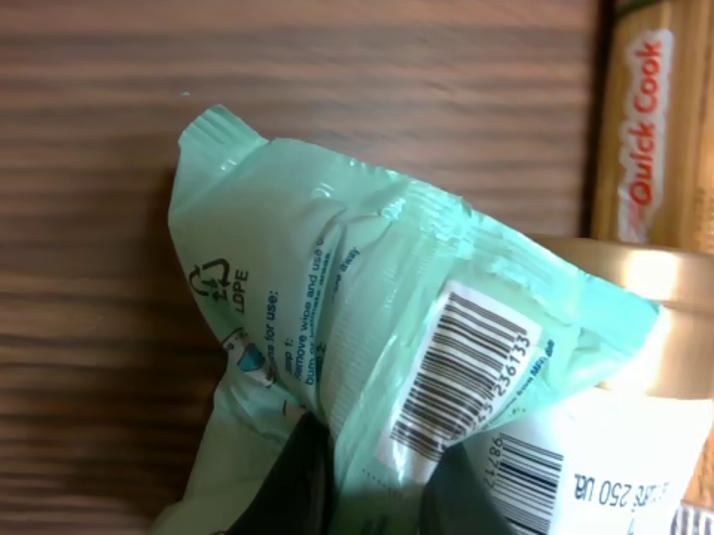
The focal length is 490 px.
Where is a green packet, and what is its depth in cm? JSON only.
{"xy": [400, 321], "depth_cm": 7.2}
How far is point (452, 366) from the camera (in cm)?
7.2
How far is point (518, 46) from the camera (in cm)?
13.0
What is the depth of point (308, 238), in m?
0.077
